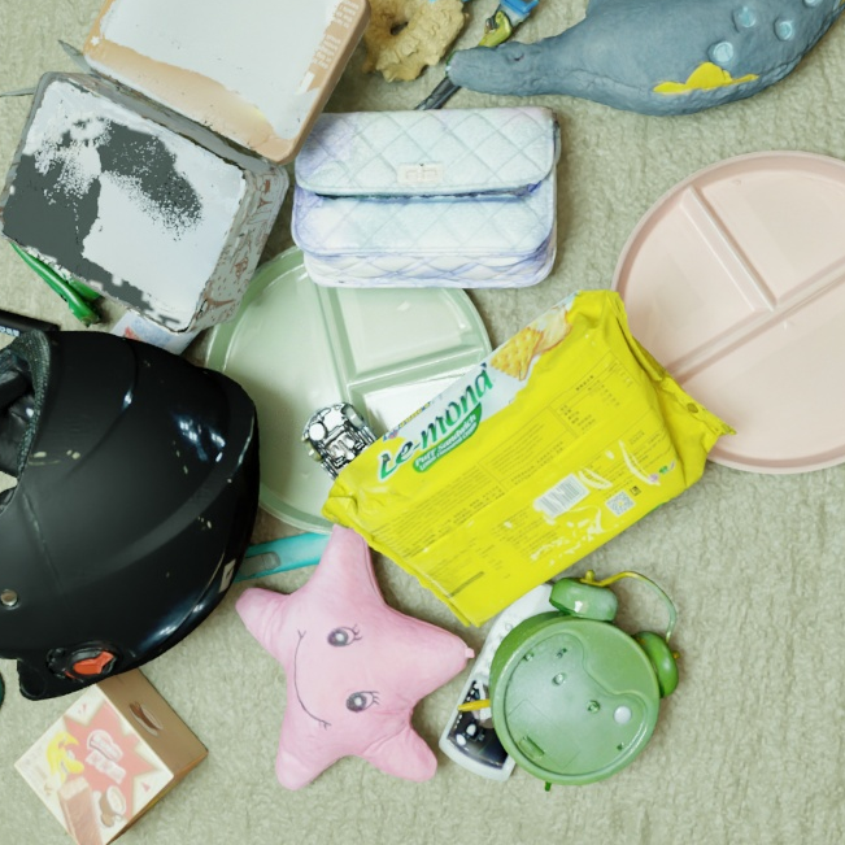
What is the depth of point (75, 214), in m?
0.912
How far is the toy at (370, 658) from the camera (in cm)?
87.5
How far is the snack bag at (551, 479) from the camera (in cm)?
81.0
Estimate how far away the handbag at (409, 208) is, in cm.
87.1
